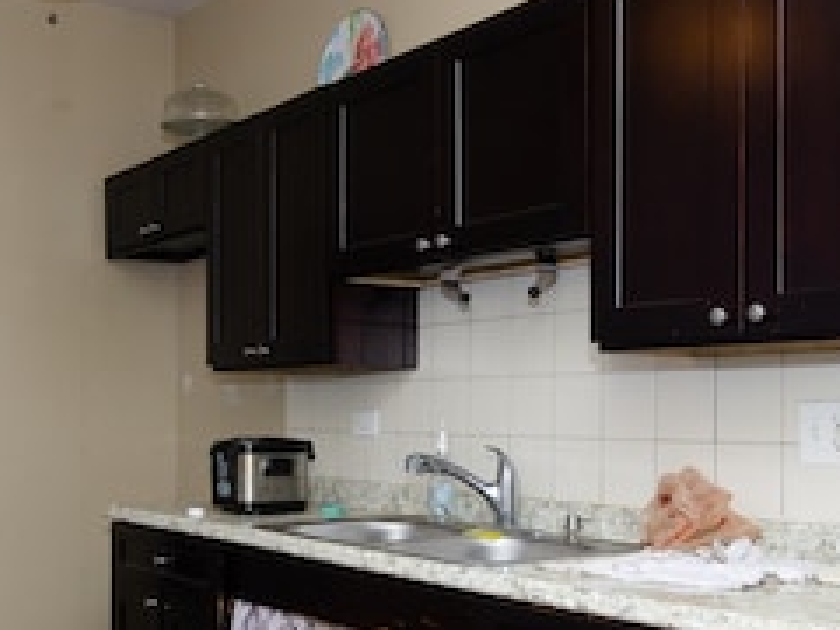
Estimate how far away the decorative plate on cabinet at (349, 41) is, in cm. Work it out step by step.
Opposite edges: (380, 15), (319, 84)
Actual size: about 28.5 cm
Size in the image = sqrt((380 - 319)^2 + (84 - 15)^2) = 92 px
Focal length: about 1090 px
Depth = focal length * actual size / size in the image = 1090 * 28.5 / 92 = 337.7 cm
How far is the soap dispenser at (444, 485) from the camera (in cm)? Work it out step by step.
Opposite edges: (440, 427), (451, 519)
Actual size: about 26.3 cm
Size in the image = sqrt((451 - 440)^2 + (519 - 427)^2) = 93 px
Depth = focal length * actual size / size in the image = 1090 * 26.3 / 93 = 308.2 cm
